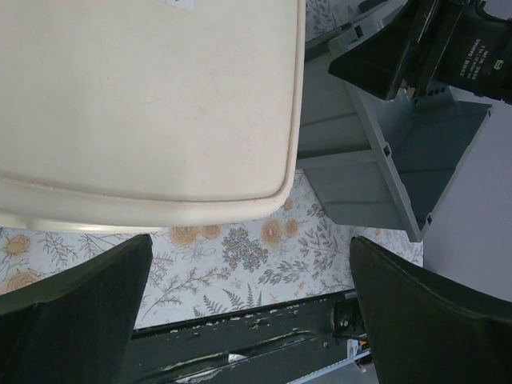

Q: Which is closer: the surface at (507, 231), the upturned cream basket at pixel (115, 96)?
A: the upturned cream basket at pixel (115, 96)
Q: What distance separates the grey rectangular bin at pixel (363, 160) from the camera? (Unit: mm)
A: roughly 445 millimetres
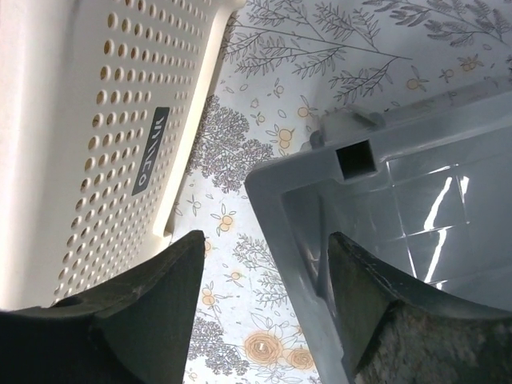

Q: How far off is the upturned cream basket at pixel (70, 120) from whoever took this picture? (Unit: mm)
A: roughly 136 millimetres
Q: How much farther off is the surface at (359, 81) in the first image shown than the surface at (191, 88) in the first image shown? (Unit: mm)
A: roughly 106 millimetres
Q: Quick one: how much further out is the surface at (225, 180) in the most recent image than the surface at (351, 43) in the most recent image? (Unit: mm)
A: roughly 48 millimetres
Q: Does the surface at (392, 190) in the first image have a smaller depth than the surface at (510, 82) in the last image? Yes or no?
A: no
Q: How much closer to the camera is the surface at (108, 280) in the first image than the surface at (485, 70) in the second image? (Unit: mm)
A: 152 millimetres
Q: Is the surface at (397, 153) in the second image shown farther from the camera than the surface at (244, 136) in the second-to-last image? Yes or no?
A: no
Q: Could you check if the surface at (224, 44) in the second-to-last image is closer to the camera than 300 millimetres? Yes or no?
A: yes
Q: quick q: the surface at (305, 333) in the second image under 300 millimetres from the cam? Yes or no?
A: yes
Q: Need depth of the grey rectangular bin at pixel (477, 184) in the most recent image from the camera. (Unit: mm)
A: roughly 273 millimetres
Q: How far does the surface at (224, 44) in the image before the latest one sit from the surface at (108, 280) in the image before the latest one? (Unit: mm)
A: roughly 194 millimetres
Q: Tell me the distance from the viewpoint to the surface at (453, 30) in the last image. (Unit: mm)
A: roughly 254 millimetres
